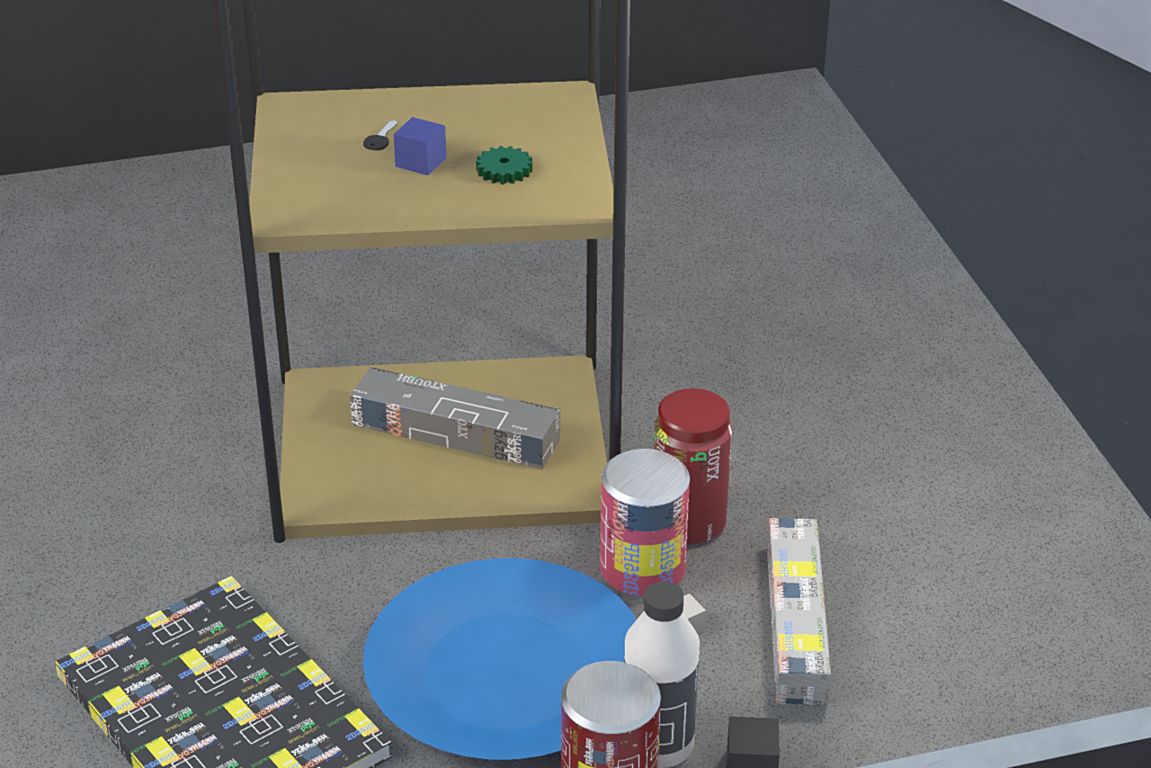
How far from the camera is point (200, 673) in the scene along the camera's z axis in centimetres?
170.5

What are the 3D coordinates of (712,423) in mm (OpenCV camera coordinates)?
(116, 33, 1783)

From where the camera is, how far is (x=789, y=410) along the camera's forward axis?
6.590 feet

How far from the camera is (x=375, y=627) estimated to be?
173.8 centimetres

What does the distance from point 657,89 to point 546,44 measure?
156 millimetres

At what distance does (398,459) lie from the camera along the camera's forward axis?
1924 mm

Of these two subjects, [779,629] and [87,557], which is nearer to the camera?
[779,629]

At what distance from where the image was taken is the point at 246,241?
166.2cm

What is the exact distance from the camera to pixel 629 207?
2293 millimetres

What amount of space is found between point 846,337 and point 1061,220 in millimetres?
1725

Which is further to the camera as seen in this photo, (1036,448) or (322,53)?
(322,53)

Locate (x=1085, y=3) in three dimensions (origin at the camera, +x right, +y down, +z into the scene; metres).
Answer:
(1.020, -0.761, 4.198)

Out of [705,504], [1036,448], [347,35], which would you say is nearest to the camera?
[705,504]

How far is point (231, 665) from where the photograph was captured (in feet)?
5.617

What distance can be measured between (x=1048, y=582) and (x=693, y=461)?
327mm

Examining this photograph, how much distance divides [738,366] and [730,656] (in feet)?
1.317

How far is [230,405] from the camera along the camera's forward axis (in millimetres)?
2012
